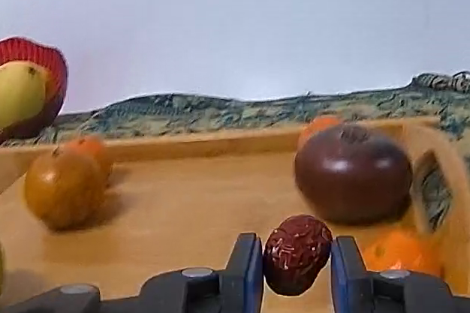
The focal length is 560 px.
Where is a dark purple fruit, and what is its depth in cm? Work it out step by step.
Location: (355, 176)
Edge pixels: (295, 174), (411, 174)
Span in the image = 411 - 295 = 116 px
True span: about 6.3 cm
Depth = focal length * true span / span in the image = 560 * 6.3 / 116 = 30.4 cm
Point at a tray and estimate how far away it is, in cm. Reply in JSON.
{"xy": [180, 197], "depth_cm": 35.9}
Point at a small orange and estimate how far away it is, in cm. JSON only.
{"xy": [401, 248], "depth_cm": 21.6}
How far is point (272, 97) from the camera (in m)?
0.785
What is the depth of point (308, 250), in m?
0.129
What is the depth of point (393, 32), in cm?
75.1
